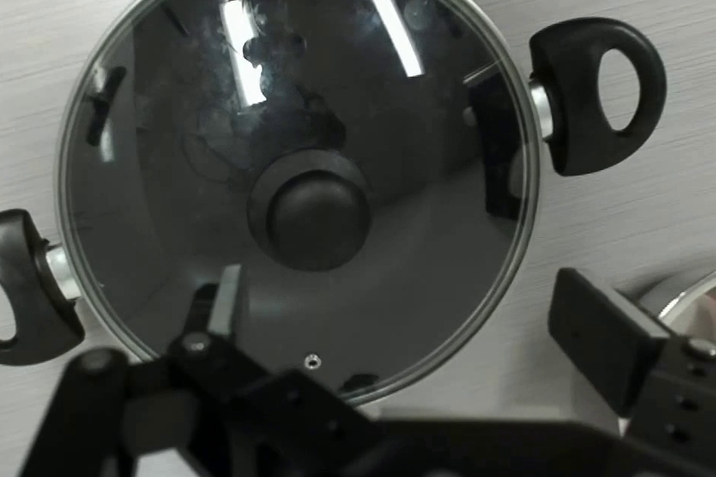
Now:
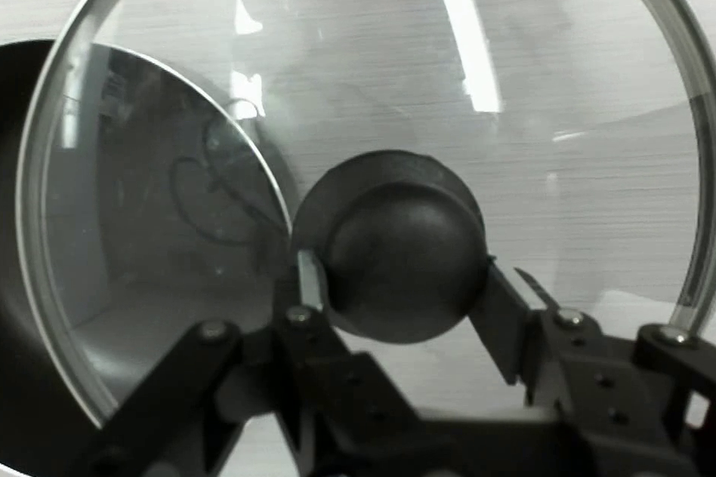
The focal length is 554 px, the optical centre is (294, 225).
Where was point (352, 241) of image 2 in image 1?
moved
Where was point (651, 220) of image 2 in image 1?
out of view
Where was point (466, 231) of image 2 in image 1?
moved
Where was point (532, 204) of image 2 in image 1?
hidden
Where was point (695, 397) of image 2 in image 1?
on the gripper
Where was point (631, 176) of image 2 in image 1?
out of view
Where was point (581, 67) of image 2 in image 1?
out of view
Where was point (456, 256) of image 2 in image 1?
moved
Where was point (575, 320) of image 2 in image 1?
on the gripper
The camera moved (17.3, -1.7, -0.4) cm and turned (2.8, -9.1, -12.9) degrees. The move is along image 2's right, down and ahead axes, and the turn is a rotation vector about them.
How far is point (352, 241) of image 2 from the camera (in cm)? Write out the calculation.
In image 1: it moved, so can't triangulate
Depth ≈ 15.2 cm
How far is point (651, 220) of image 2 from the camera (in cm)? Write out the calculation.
In image 1: out of view, so can't triangulate
Depth ≈ 35.8 cm
